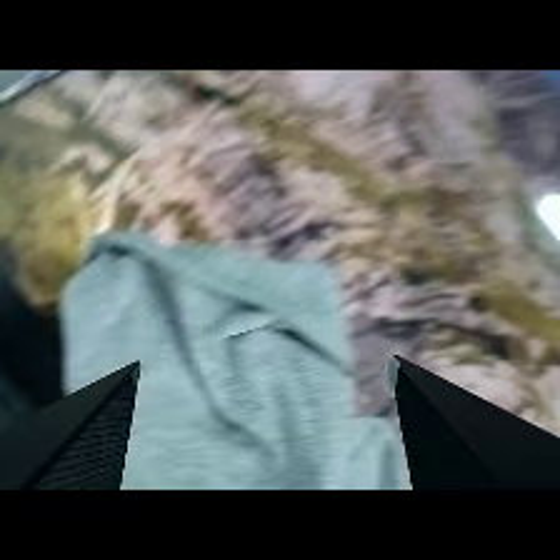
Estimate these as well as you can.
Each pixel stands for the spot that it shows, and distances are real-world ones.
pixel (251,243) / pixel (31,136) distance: 170mm.
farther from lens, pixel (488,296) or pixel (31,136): Pixel (488,296).
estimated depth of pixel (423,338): 457mm.
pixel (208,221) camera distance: 430mm.
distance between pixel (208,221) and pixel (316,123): 125mm.
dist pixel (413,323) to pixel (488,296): 74mm.
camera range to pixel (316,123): 476mm.
